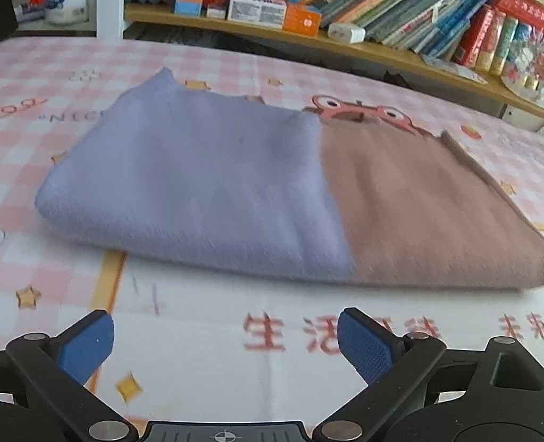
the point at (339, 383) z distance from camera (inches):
8
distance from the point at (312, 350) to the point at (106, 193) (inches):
6
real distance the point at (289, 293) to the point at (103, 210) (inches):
5
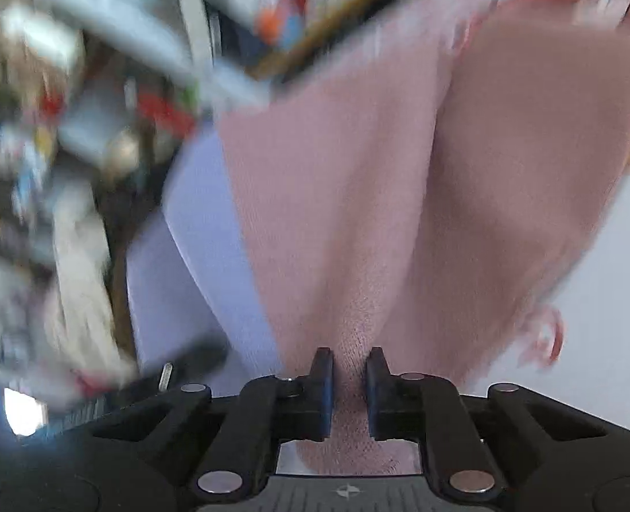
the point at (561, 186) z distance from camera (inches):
7
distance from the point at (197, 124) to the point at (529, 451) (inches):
29
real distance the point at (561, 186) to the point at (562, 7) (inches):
7
